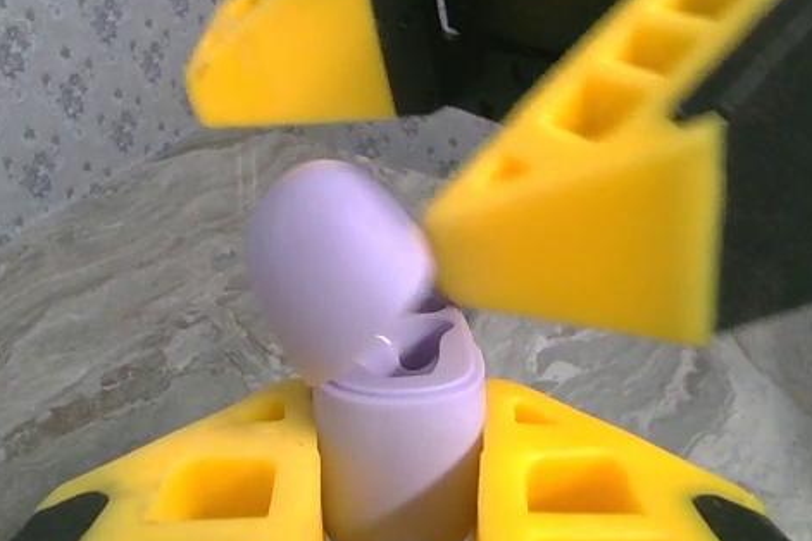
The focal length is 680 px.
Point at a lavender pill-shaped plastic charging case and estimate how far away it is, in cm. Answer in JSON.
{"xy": [342, 269], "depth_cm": 6.9}
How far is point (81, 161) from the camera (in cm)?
73.3
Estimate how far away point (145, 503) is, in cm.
6.2
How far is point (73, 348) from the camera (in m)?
0.524
